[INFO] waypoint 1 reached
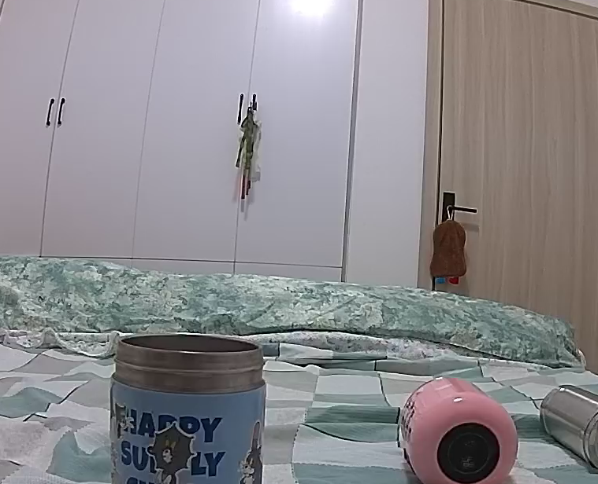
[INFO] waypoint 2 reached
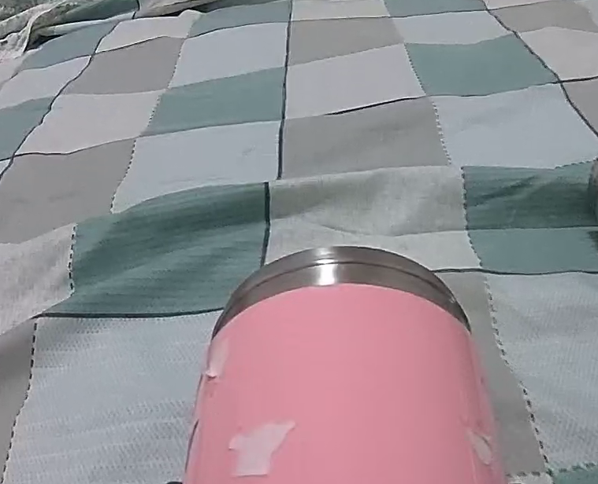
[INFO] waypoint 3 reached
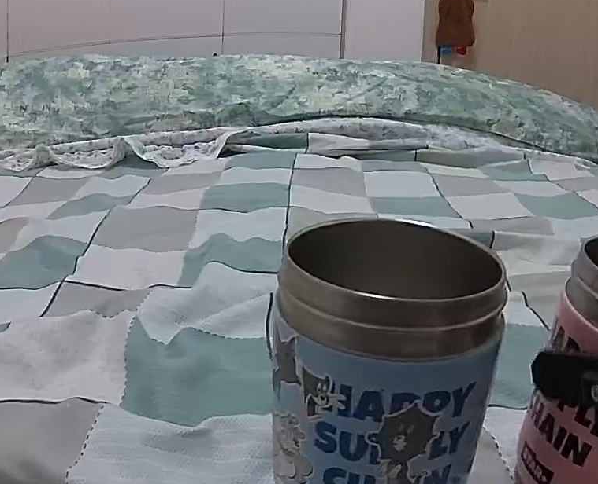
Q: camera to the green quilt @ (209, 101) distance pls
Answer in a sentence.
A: The green quilt @ (209, 101) has a depth from the camera of 3.5 feet.
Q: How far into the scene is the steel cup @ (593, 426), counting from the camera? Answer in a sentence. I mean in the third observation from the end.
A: The scene depth at the steel cup @ (593, 426) is 1.5 feet.
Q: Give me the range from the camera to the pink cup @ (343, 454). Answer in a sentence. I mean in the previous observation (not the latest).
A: The z-distance from the camera to the pink cup @ (343, 454) is 0.3 feet.
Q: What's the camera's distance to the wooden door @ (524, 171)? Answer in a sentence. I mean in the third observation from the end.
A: The distance from the camera to the wooden door @ (524, 171) is 8.0 feet.
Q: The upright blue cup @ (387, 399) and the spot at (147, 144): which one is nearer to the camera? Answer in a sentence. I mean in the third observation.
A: Of the upright blue cup @ (387, 399) and the spot at (147, 144), the shallower in depth is the upright blue cup @ (387, 399).
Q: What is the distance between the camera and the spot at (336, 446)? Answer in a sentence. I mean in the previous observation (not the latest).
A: The spot at (336, 446) sits 0.3 feet from the camera.
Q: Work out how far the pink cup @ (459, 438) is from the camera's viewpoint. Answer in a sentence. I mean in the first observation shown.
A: The camera sees the pink cup @ (459, 438) at a depth of 1.3 feet.
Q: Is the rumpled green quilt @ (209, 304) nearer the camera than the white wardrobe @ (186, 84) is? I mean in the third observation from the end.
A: yes
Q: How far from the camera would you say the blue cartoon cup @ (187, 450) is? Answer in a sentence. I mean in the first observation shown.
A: The distance between the lens and the blue cartoon cup @ (187, 450) is 0.9 feet.
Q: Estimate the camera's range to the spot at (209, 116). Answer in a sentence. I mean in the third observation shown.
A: Along the camera's viewing axis, the spot at (209, 116) is 3.4 feet out.
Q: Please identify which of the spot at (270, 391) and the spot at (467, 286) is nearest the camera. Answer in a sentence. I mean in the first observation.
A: Of the spot at (270, 391) and the spot at (467, 286), the camera is closer to the spot at (270, 391).
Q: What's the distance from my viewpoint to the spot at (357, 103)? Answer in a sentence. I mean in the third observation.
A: The estimated depth of the spot at (357, 103) from the camera is 3.4 feet.
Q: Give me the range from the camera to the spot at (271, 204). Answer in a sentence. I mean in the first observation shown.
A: From the lens, the spot at (271, 204) is about 8.0 feet away.
